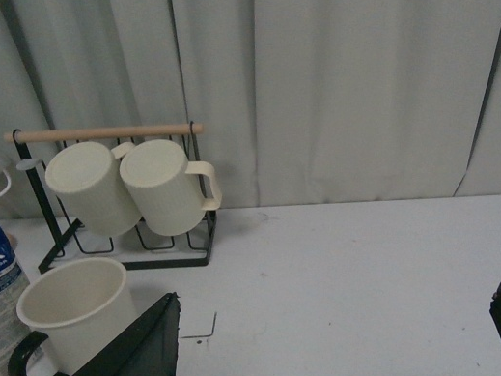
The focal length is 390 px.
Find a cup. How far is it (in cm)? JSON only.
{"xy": [158, 175], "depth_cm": 42.2}
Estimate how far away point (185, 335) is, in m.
0.418
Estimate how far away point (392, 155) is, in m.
0.597
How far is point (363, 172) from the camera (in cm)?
61.6
